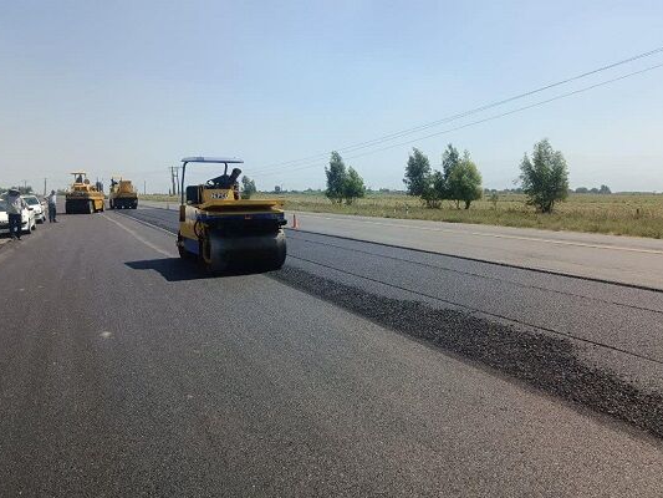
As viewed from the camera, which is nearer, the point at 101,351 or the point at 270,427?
the point at 270,427

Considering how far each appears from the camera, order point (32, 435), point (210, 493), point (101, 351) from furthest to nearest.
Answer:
1. point (101, 351)
2. point (32, 435)
3. point (210, 493)

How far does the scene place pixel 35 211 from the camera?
88.5ft

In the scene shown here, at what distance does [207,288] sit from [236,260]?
1.50 meters

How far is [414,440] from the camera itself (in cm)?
360

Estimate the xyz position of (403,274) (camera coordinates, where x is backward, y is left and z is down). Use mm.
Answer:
(-10634, -1458, 518)

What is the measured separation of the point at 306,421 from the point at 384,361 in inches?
61.9

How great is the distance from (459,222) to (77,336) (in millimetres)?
26873

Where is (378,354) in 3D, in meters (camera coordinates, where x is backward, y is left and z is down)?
(-5.53, -0.50, 1.11)

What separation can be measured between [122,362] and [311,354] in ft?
6.27

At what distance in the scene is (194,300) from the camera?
8.28m

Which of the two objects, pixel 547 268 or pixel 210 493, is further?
pixel 547 268

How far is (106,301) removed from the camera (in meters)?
8.12

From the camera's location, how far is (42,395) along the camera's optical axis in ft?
14.4

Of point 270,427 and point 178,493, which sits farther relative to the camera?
point 270,427

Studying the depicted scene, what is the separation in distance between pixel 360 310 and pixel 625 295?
167 inches

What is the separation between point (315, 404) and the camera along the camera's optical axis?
422 cm

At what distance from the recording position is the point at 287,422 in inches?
153

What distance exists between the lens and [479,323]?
676 cm

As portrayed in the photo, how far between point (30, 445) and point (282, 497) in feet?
6.20

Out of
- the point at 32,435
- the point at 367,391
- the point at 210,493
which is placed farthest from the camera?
the point at 367,391

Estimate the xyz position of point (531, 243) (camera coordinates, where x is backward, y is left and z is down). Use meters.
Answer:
(-16.93, -6.42, -0.18)

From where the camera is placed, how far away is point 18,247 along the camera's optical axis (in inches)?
652
